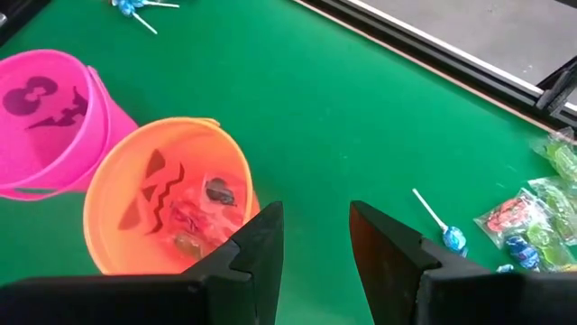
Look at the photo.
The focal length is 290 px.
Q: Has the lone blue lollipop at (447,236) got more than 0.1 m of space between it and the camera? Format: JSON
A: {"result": true}
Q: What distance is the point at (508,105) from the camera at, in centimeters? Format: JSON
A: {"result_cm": 35.8}
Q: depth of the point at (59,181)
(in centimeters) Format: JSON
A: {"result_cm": 27.5}
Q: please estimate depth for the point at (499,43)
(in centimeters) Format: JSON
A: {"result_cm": 136.4}
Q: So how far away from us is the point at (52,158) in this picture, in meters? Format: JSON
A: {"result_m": 0.366}
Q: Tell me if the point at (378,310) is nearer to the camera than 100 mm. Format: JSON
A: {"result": true}
